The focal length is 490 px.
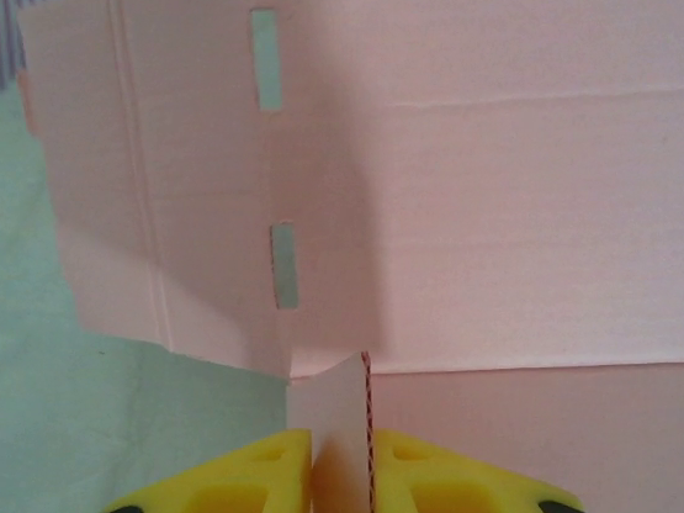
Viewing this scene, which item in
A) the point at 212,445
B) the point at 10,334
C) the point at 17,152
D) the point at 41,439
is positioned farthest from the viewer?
the point at 17,152

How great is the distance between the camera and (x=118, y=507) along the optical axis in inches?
2.45

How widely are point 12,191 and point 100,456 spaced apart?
19.6 cm

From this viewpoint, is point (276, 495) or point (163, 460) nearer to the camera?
point (276, 495)

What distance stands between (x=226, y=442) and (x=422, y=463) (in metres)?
0.123

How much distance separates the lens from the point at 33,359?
0.225 meters

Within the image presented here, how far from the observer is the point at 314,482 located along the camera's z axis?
0.279ft

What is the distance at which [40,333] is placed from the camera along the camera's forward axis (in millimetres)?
232

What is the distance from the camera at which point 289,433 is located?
0.086m

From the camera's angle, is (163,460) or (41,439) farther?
(41,439)

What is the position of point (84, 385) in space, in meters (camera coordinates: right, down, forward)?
(-0.114, 0.057, 0.209)

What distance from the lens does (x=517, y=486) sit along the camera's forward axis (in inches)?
2.63

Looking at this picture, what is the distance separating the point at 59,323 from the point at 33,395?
35 mm

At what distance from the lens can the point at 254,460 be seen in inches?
2.99

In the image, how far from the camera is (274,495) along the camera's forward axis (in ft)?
0.215

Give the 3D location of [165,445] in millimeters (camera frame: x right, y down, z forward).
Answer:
(-68, 73, 184)

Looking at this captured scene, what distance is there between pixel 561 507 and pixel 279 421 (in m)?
0.128

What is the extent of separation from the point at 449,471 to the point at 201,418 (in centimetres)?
13.7

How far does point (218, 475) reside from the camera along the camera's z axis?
0.231 feet

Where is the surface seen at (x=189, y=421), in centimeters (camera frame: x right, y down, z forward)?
(-6.0, 6.4, 18.6)

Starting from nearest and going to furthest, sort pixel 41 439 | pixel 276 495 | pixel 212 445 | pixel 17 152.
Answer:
pixel 276 495 → pixel 212 445 → pixel 41 439 → pixel 17 152

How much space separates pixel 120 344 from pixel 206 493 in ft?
0.547
